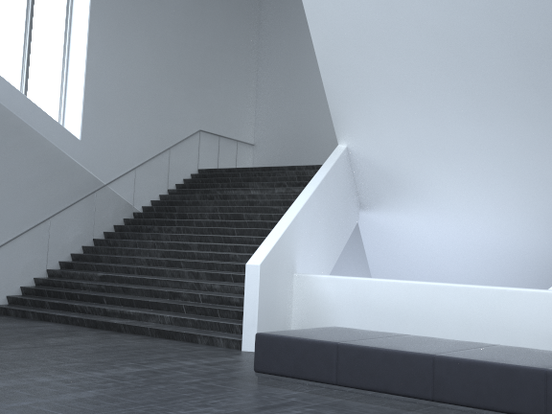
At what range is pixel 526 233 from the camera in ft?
53.6

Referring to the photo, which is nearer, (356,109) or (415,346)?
(415,346)

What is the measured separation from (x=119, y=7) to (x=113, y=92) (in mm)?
2080

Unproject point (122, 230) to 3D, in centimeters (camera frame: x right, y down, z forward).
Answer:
(-362, 54, 2035)

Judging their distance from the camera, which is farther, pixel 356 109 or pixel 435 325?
pixel 356 109

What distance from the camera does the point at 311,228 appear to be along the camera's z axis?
15.4 metres

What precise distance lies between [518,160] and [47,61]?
34.8ft

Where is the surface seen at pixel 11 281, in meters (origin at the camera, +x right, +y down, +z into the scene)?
(-5.29, 1.47, 17.47)

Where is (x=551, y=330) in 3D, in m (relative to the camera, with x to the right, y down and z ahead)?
(3.69, 1.65, 11.32)

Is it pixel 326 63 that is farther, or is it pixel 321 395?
pixel 326 63

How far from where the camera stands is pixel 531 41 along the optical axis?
12383mm

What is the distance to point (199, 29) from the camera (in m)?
23.8

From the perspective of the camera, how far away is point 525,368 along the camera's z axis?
24.9 ft

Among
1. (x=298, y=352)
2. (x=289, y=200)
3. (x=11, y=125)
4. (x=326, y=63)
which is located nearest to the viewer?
(x=298, y=352)

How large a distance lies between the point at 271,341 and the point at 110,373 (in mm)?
2010

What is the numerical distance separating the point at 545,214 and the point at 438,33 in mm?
4239

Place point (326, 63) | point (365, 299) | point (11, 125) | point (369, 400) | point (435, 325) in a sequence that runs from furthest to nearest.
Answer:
point (11, 125) → point (326, 63) → point (365, 299) → point (435, 325) → point (369, 400)

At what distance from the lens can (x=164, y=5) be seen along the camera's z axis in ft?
72.7

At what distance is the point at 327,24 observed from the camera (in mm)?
15233

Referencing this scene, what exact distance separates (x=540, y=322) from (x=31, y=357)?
6710mm

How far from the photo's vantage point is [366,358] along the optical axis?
871cm

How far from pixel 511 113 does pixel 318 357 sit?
6.71 metres

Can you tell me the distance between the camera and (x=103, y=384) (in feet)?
30.6
